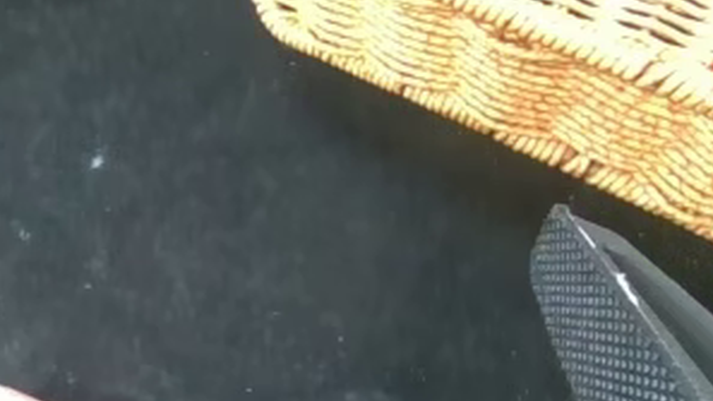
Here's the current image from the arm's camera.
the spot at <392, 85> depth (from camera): 10.6in
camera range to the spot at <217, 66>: 11.1in
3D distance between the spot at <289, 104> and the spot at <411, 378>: 4.0in
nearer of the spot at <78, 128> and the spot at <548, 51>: The spot at <548, 51>
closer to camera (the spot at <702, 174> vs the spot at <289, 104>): The spot at <702, 174>
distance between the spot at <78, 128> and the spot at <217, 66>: 2.2in
